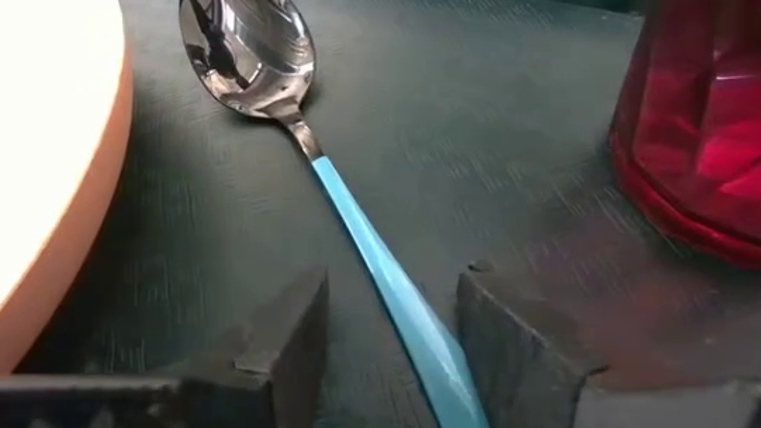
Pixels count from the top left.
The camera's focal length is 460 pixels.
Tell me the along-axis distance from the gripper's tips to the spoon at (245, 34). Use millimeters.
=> 72 mm.
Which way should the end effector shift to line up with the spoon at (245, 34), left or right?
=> Left.
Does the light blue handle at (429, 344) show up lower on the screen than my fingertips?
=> Yes.
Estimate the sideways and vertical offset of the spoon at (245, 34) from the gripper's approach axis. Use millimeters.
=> Left: 47 mm and up: 56 mm.
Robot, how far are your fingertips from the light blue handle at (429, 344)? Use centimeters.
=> 1.6 cm.
